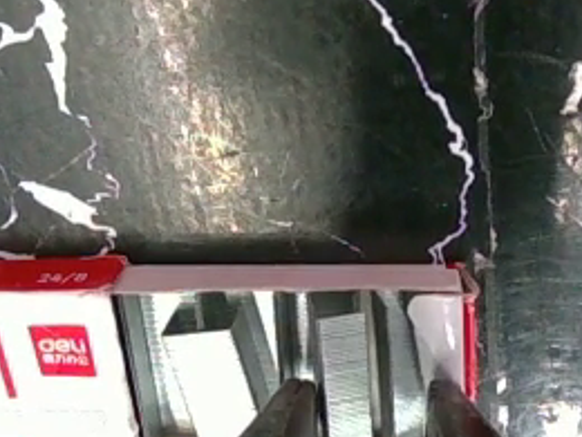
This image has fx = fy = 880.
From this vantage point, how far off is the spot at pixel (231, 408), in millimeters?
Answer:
151 millimeters.
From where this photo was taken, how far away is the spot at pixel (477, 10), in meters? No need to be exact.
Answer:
Around 0.12 meters.
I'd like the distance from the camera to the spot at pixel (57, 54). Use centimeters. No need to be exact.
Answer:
Somewhere near 14 centimeters.
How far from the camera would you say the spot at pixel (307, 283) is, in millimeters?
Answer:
140 millimeters or so.
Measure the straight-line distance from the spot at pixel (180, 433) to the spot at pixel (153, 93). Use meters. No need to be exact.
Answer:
My estimate is 0.06 meters.
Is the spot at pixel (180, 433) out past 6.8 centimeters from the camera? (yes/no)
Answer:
yes
